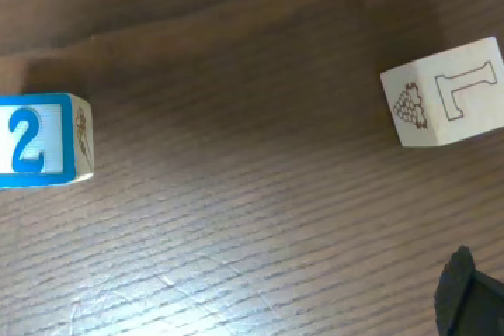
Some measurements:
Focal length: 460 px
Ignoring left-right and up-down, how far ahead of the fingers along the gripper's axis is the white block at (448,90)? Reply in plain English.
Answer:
In the gripper's forward direction, the gap from the tips to the white block at (448,90) measures 3.0 inches.
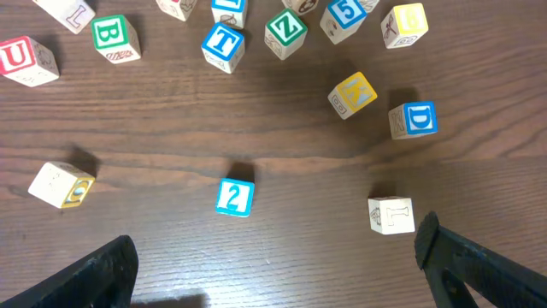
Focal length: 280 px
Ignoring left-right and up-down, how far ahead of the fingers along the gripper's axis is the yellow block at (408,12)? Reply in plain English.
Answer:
In the gripper's forward direction, the gap from the tips to the yellow block at (408,12) measures 9.2 inches.
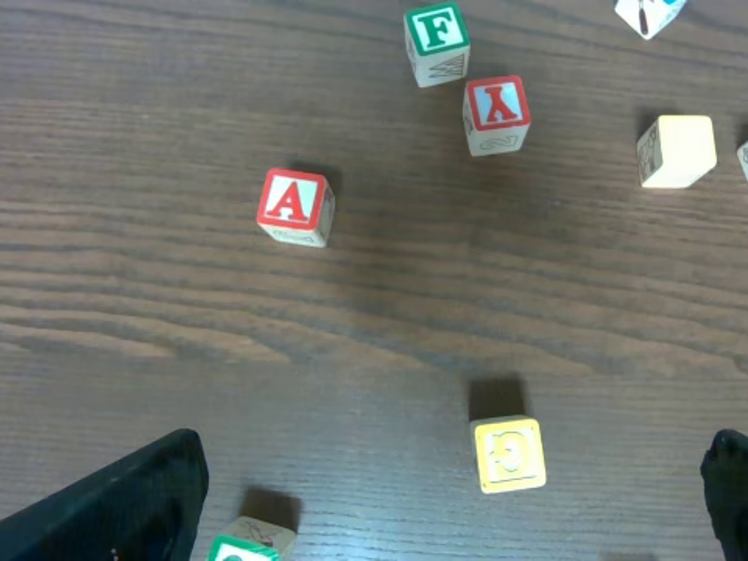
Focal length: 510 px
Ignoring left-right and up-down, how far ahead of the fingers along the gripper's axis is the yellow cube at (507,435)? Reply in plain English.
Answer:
In the gripper's forward direction, the gap from the tips to the yellow cube at (507,435) measures 4.2 inches.
